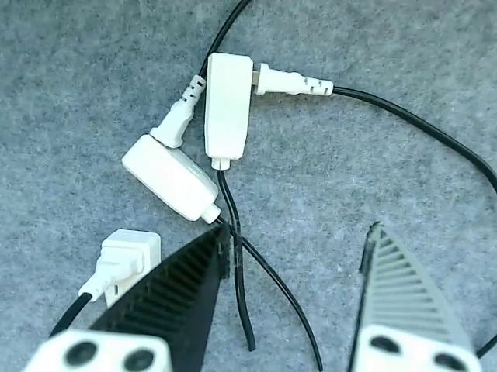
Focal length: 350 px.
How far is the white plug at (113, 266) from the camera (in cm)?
19.4
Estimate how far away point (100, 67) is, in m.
0.189
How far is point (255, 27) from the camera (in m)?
0.178
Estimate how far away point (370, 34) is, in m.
0.174
